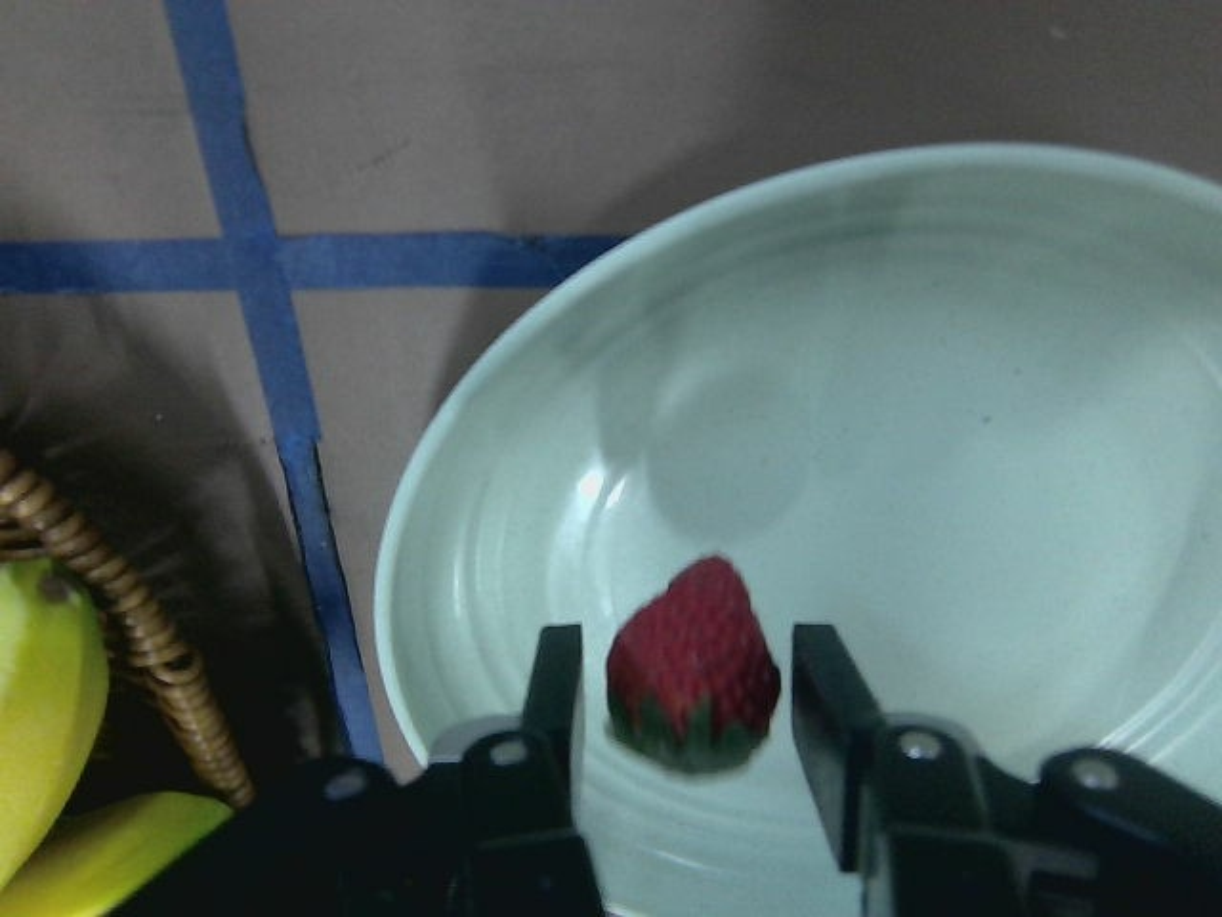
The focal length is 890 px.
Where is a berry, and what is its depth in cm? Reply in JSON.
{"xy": [695, 663], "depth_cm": 14.1}
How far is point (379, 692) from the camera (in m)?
0.218
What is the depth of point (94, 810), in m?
0.178
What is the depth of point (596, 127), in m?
0.145
